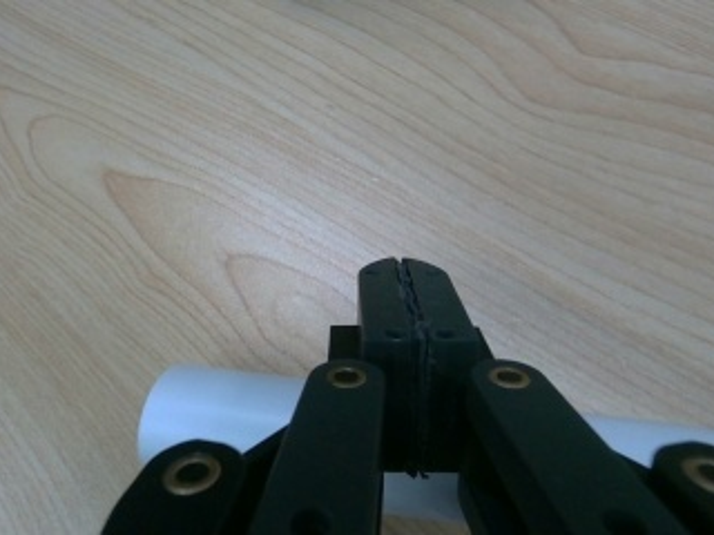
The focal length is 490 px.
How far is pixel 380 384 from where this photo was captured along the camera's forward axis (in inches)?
2.74

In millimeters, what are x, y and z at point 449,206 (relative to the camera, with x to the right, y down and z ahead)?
(26, -17, 138)

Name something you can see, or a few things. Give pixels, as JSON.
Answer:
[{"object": "white tube", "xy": [224, 415]}]

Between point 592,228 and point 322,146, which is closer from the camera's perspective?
point 592,228

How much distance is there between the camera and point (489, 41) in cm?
15.9

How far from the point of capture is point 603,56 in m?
0.15

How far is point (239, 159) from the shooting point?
0.15 meters

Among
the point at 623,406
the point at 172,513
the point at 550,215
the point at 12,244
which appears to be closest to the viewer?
the point at 172,513

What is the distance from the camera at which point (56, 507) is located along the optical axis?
0.12 m

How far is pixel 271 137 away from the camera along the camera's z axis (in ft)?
0.51

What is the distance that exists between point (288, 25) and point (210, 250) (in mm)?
90

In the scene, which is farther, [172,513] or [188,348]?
[188,348]

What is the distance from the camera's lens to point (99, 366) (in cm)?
13.4

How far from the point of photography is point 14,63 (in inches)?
7.37

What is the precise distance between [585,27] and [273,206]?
0.12 meters

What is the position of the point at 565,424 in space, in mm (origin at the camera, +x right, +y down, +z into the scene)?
(26, 20, 60)

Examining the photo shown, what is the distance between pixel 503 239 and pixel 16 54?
0.647 ft

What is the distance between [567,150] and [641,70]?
0.04m
